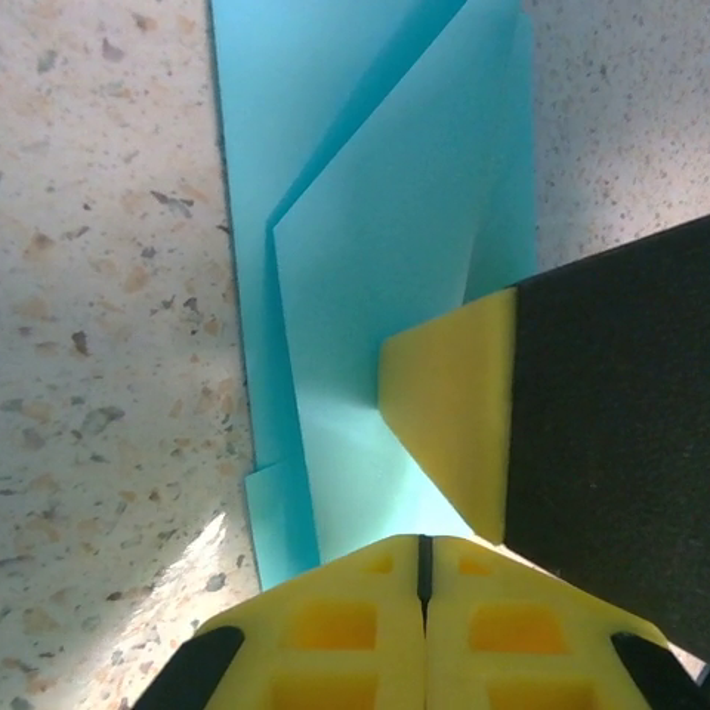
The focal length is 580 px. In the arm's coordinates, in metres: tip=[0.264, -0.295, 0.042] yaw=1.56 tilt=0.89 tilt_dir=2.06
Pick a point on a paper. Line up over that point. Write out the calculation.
Paper: at (388, 266)
Spot straight below the gripper: (308, 515)
Gap right in the image ≈ 0.020 m
Gap up in the image ≈ 0.050 m
Image right, in the arm's axes = (cos(yaw), sin(yaw)) = (cos(1.56), sin(1.56)) = (0.011, 1.000)
Image up, in the arm's axes = (-sin(yaw), cos(yaw)) = (-1.000, 0.011)
Move = gap right * image right + gap up * image up = 0.020 * (0.011, 1.000) + 0.050 * (-1.000, 0.011) = (-0.050, 0.021) m
New position = tip + move = (0.264, -0.295) + (-0.050, 0.021) = (0.214, -0.274) m
Distance to move = sqrt((-0.050)^2 + 0.021^2) = 0.054 m
Lined up already (within 0.02 m)? 0.054 >= 0.02, so no
